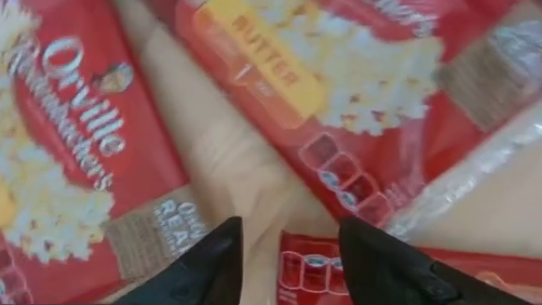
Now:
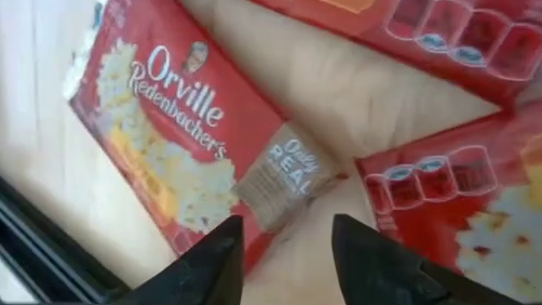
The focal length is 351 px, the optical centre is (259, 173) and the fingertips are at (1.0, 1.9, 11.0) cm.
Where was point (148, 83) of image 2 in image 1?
[36, 69]
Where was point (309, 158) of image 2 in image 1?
[198, 225]
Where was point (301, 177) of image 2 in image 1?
[183, 239]
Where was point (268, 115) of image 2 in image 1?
[172, 170]
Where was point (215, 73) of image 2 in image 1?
[132, 104]
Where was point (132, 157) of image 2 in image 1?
out of view
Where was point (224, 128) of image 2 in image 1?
[118, 161]
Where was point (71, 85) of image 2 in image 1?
out of view
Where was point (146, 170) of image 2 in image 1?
out of view
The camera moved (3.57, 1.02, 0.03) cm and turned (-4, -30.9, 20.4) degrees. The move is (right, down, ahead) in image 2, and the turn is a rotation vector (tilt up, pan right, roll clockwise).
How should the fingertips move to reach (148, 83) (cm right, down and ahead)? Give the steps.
Match in image 1: (36, 69)
Lens distortion: small
With the camera's turn undone = (36, 69) rotated by (4, 30.9, -20.4) degrees = (223, 103)
Disparity in x = 223 - 148 = 75 px
Pixels from centre = 223 - 259 = -36 px
Depth = (focal length * move right - pixels from centre * move ahead) / disparity = (351 * 3.57 - (-36) * 0.03) / 75 = (1253.07 - (-1.08)) / 75 = 1254.15 / 75 = 16.7 cm
Right of the camera = (x - centre x) * depth / focal length = (148 - 259) * 16.7 / 351 = -5.3 cm
Down from the camera = (y - centre y) * depth / focal length = (83 - 173) * 16.7 / 351 = -4.3 cm
Offset = (right, down, depth) - fingertips = (-5.3, -4.3, 16.7) - (1.0, 1.9, 11.0) = (-6.3, -6.2, 5.7) cm
Would closing now pinch that exact spot? no
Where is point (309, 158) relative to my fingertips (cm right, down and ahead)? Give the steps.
Match in image 1: (198, 225)
Lens distortion: small
With the camera's turn undone = (198, 225) rotated by (4, 30.9, -20.4) degrees = (409, 186)
Disparity in x = 409 - 309 = 100 px
Pixels from centre = 409 - 259 = 150 px
Depth = (focal length * move right - pixels from centre * move ahead) / disparity = (351 * 3.57 - 150 * 0.03) / 100 = (1253.07 - 4.5) / 100 = 1248.57 / 100 = 12.5 cm
Right of the camera = (x - centre x) * depth / focal length = (309 - 259) * 12.5 / 351 = 1.8 cm
Down from the camera = (y - centre y) * depth / focal length = (158 - 173) * 12.5 / 351 = -0.5 cm
Offset = (right, down, depth) - fingertips = (1.8, -0.5, 12.5) - (1.0, 1.9, 11.0) = (0.8, -2.4, 1.5) cm
Would closing now pinch that exact spot? no
